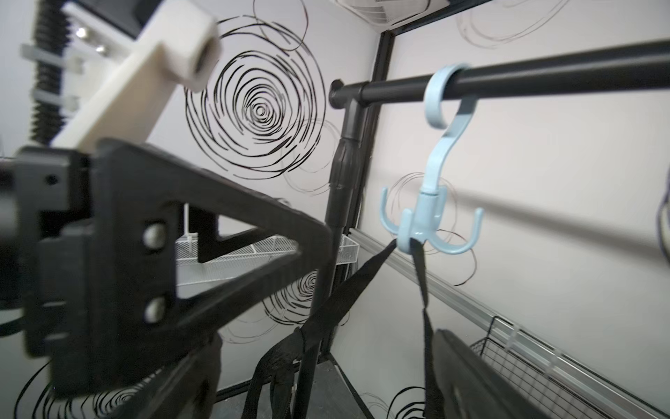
Let me know the depth of the point at x=114, y=227. Answer in a sentence.
It's 61 millimeters away.
what depth is the point at x=473, y=313 at
Tell me briefly.
Roughly 427 millimeters.
The point at x=428, y=233 and the point at x=491, y=293: which one is nearer to the camera? Answer in a sentence.
The point at x=428, y=233 is nearer the lens.
What's the camera's distance to the point at x=194, y=132? Answer in a sentence.
It's 476 millimeters away.
How far away from the viewer does the point at x=388, y=364 sit? Tell me briefly.
About 643 millimeters from the camera.
Distance of the point at x=428, y=233 relative to the point at x=506, y=270? Answer in a sentence.
That's roughly 356 millimeters.
The point at x=388, y=364 from the point at x=473, y=313, distance? Tell me briefly.
approx 324 millimeters
The point at x=491, y=293 and the point at x=114, y=227: distance? Tell me briefly.
About 543 millimeters.
